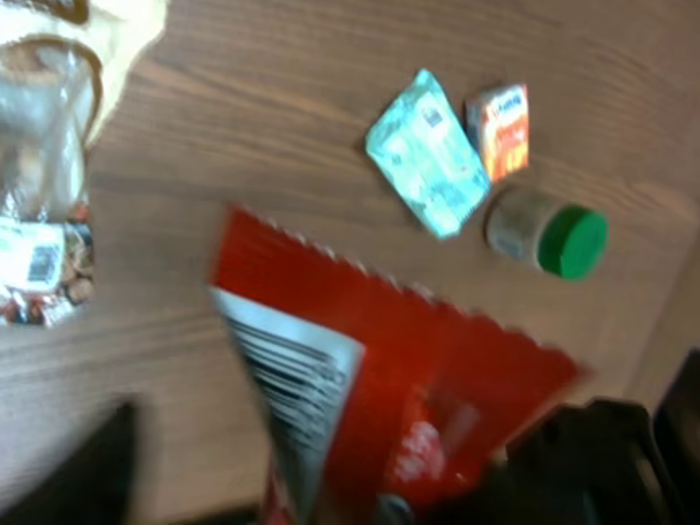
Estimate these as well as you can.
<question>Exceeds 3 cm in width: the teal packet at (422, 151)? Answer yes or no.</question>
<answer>yes</answer>
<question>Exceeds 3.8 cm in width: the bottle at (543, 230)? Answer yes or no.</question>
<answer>yes</answer>
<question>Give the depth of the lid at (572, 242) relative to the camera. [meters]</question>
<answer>0.453 m</answer>
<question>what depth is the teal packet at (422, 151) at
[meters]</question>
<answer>0.412 m</answer>
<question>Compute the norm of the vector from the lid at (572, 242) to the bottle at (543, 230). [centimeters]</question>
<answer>2.5 cm</answer>
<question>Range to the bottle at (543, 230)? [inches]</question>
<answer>18.3 in</answer>
